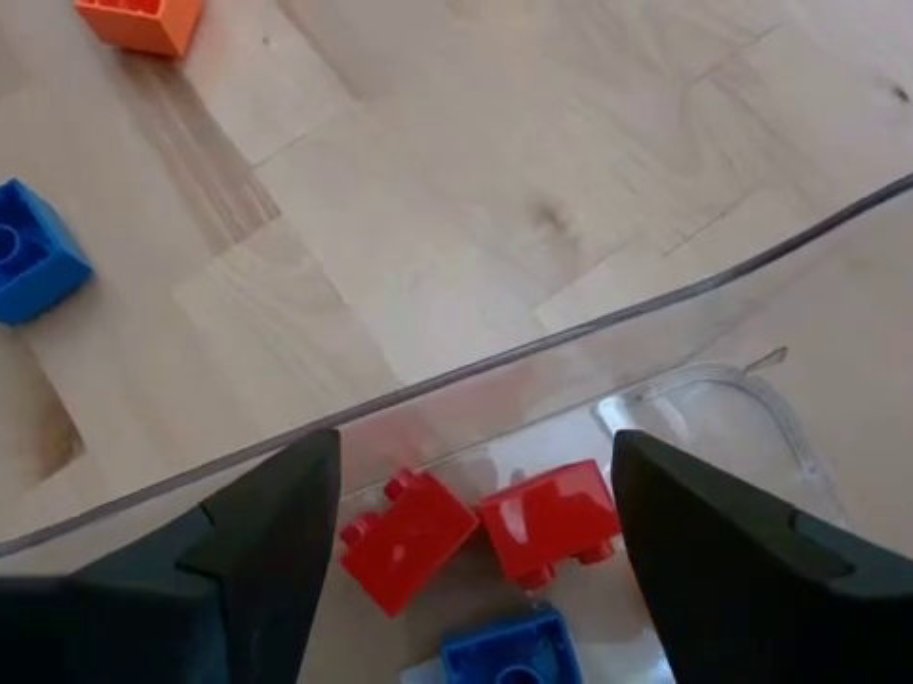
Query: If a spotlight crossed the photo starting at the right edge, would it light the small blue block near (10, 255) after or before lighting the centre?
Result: after
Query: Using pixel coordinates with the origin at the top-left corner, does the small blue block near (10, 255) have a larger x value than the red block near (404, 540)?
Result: no
